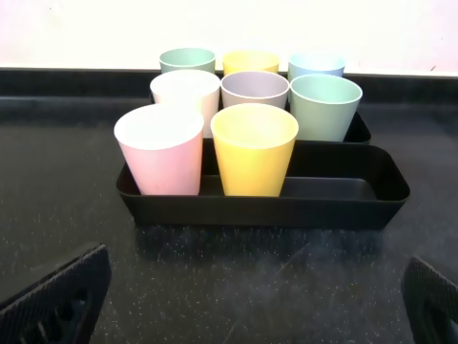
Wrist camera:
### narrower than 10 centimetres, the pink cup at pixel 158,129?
yes

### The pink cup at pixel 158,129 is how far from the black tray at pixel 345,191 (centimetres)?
Just about 19.8 centimetres.

